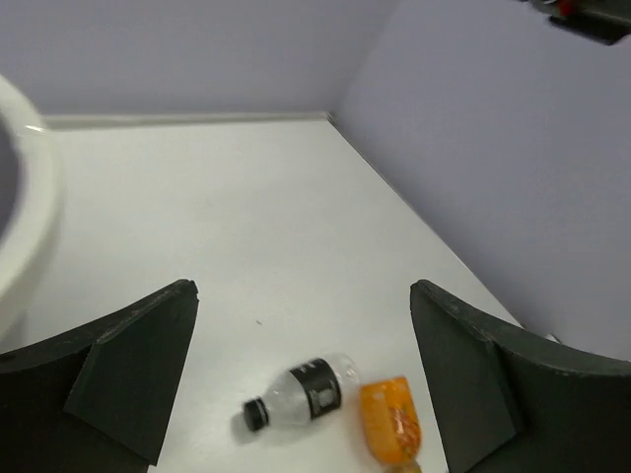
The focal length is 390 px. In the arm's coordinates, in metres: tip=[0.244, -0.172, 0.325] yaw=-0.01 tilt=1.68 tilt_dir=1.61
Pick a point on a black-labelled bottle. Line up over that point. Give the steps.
Black-labelled bottle: pixel (314, 388)
Where the gripper would land: below the image
Error right in the image ≈ 0.122 m
Error up in the image ≈ 0.091 m
Image right, in the arm's axes = (cos(yaw), sin(yaw)) = (cos(-0.01), sin(-0.01)) = (1.000, -0.010)
Image up, in the arm's axes = (-sin(yaw), cos(yaw)) = (0.010, 1.000)
Move = error right × image right + error up × image up = 0.122 × (1.000, -0.010) + 0.091 × (0.010, 1.000) = (0.123, 0.090) m
New position = tip + move = (0.244, -0.172) + (0.123, 0.090) = (0.367, -0.082) m
Length of the move = √(0.123² + 0.090²) = 0.152 m
Already lined up (within 0.02 m)? 0.152 ≥ 0.02, so no
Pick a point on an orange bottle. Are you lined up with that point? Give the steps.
Orange bottle: pixel (388, 413)
Where the gripper would land: below the image
Error right in the image ≈ 0.218 m
Error up in the image ≈ 0.082 m
Image right, in the arm's axes = (cos(yaw), sin(yaw)) = (cos(-0.01), sin(-0.01)) = (1.000, -0.010)
Image up, in the arm's axes = (-sin(yaw), cos(yaw)) = (0.010, 1.000)
Move = error right × image right + error up × image up = 0.218 × (1.000, -0.010) + 0.082 × (0.010, 1.000) = (0.219, 0.080) m
New position = tip + move = (0.244, -0.172) + (0.219, 0.080) = (0.463, -0.092) m
Length of the move = √(0.219² + 0.080²) = 0.233 m
Lined up (within 0.02 m)? 0.233 ≥ 0.02, so no
